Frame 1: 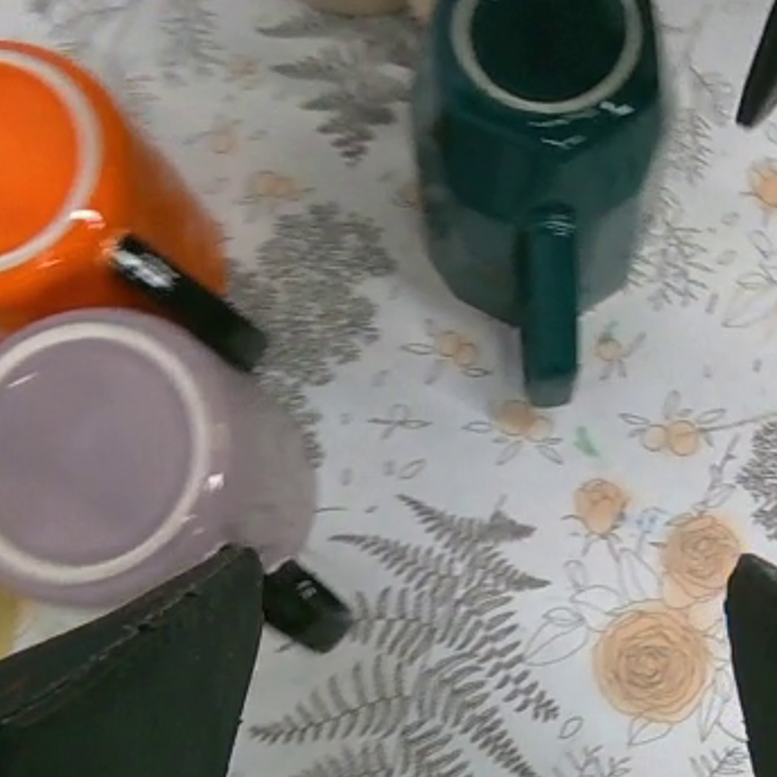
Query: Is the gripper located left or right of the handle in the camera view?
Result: left
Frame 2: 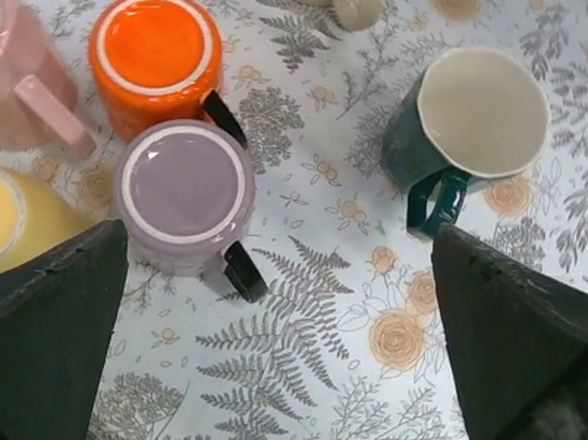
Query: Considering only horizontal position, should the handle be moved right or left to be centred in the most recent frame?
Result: right
